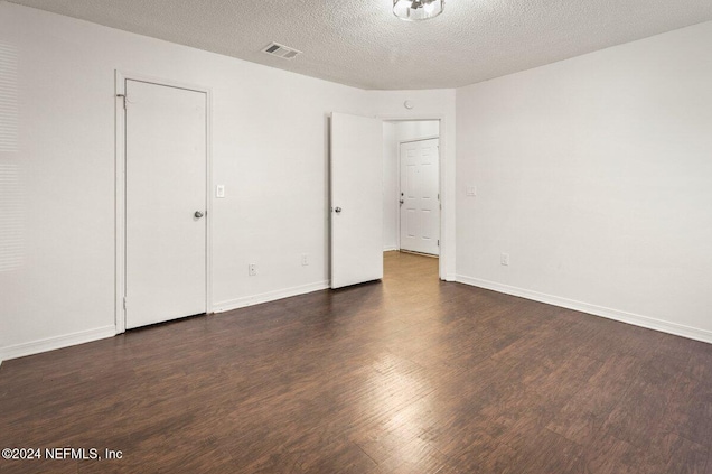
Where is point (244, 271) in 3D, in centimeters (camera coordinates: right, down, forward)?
(-114, 36, 376)

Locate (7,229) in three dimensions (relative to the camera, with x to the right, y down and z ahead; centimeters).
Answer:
(-243, -6, 255)

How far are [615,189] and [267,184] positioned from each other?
3.35 m

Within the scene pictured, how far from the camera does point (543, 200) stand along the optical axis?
3.87 metres

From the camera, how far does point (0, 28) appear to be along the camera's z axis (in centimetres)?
250

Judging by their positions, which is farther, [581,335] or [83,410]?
[581,335]

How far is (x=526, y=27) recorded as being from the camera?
2895 millimetres

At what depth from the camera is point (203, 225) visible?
11.3 feet

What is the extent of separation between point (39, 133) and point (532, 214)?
4438mm

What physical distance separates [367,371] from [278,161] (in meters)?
2.48

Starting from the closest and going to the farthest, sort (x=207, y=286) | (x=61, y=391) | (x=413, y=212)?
(x=61, y=391)
(x=207, y=286)
(x=413, y=212)

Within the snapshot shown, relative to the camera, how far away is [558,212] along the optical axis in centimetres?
376

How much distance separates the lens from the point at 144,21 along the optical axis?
280 centimetres

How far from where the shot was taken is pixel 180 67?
326 cm

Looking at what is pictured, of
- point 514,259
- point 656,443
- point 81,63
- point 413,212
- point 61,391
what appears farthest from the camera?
point 413,212

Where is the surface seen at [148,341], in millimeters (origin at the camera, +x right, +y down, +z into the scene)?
(-1632, 818, 2881)

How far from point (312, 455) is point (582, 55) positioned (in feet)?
13.2

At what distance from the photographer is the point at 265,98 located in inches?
150

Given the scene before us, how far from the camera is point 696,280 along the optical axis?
2.90 m

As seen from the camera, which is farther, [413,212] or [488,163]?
[413,212]

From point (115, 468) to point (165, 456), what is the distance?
0.18 m

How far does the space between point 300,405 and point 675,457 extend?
1748 millimetres
